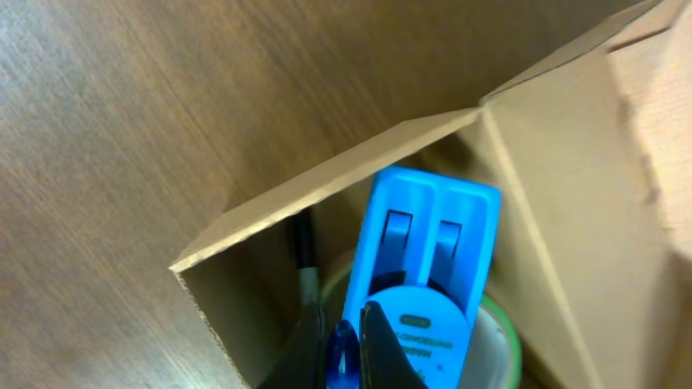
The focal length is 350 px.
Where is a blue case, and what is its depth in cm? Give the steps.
Position in the image: (424, 252)
Edge pixels: (354, 262), (482, 291)
Apparent size = √((482 − 354)² + (291 − 262)²) = 131 px
Actual size ≈ 5.3 cm
Distance from the camera = focal length × actual size / apparent size = 350 × 5.3 / 131 = 14.2 cm
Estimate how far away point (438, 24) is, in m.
0.229
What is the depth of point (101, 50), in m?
0.205
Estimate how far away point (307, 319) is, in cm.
8.1
